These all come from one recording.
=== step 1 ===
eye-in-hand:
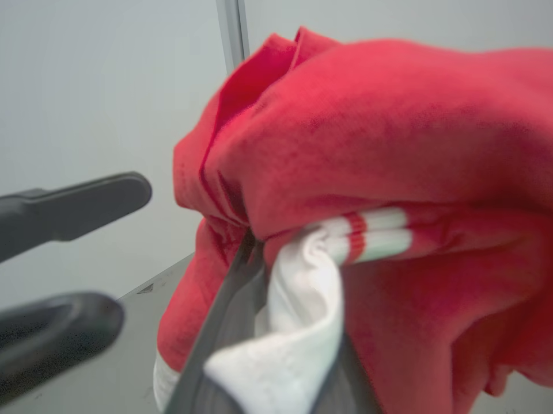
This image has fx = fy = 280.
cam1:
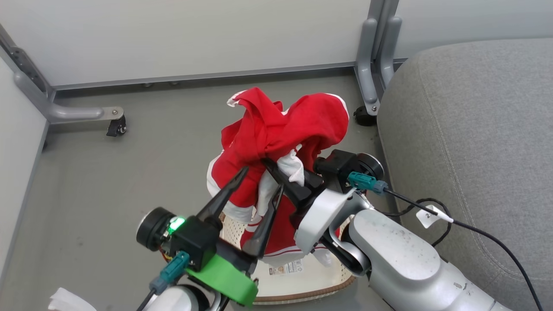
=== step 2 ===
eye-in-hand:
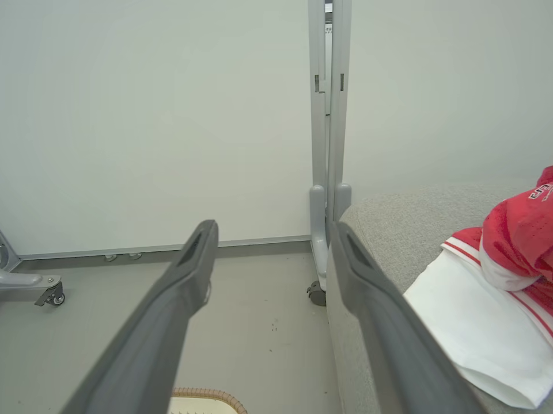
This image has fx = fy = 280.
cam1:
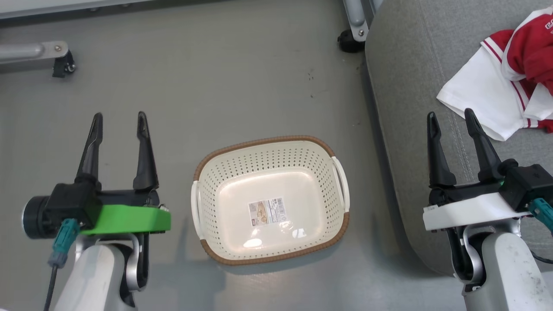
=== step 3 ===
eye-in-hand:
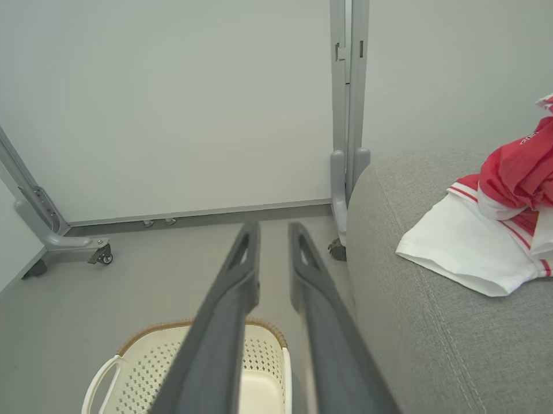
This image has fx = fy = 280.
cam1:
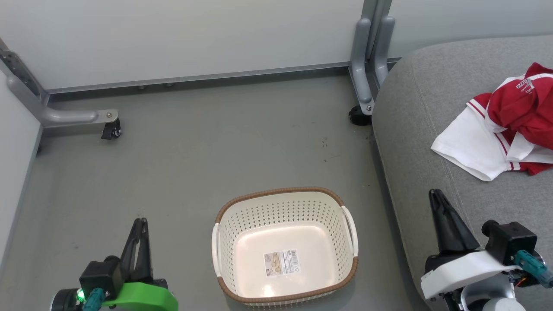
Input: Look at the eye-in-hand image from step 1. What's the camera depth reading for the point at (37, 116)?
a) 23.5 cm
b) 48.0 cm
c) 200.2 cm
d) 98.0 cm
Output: b
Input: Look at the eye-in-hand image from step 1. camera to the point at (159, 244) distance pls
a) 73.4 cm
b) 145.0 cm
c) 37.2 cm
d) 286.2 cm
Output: a
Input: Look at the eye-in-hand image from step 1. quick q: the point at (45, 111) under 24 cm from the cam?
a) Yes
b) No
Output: b
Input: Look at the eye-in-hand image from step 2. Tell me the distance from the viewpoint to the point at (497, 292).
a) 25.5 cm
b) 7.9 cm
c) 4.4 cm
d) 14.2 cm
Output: a
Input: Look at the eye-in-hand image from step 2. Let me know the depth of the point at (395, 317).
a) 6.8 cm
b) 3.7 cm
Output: a
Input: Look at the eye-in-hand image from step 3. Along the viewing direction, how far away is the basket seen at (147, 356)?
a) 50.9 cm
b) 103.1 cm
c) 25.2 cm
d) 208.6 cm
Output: a
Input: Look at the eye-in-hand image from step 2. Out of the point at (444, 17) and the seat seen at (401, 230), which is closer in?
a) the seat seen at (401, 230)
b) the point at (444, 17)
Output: a
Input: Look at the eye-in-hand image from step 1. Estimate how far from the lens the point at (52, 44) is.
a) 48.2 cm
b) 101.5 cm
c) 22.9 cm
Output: a
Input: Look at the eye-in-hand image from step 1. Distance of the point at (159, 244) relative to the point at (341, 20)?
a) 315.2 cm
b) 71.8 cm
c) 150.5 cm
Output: b
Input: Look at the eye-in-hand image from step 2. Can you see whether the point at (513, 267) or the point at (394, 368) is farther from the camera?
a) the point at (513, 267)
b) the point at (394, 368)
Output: a
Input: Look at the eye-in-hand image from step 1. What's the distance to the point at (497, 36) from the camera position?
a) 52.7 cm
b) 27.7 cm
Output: a
